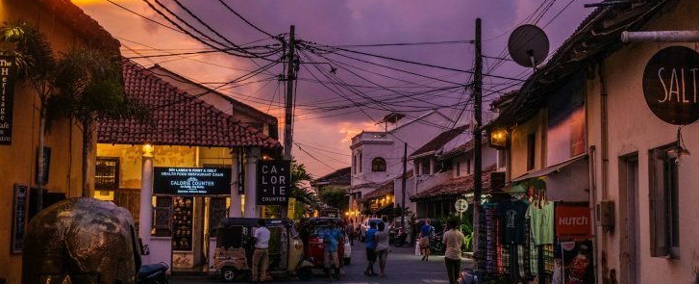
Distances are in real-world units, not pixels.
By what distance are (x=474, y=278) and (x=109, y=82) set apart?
29.5ft

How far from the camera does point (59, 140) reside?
16.9 meters

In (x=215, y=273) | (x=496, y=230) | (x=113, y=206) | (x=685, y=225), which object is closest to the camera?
(x=685, y=225)

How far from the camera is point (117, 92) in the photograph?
47.5 ft

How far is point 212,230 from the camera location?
28.0 m

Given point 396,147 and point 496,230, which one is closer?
point 496,230

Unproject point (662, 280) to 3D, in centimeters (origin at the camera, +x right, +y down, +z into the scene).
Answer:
(386, 170, 1057)

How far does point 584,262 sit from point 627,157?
6.64 feet

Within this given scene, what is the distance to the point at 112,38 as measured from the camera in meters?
18.5

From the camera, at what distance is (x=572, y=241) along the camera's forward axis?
43.8 feet

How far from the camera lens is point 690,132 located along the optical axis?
9.44 m

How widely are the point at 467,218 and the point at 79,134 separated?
1058 inches

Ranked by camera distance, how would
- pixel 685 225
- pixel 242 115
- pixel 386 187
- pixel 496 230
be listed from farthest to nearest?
1. pixel 386 187
2. pixel 242 115
3. pixel 496 230
4. pixel 685 225

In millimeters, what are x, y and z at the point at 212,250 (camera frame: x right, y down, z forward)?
(-4388, 3492, 27688)

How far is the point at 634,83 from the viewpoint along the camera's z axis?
11.4 meters

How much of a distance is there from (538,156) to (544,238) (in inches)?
212

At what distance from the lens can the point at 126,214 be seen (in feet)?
39.9

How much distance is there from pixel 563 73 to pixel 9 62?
8.61 m

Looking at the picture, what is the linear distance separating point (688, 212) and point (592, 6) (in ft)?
8.39

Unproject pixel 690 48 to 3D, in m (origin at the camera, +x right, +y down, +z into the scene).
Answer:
(3.52, -0.96, 8.85)

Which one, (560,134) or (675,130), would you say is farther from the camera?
(560,134)

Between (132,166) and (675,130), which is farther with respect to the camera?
(132,166)

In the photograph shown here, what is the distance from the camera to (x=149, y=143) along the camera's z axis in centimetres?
2650
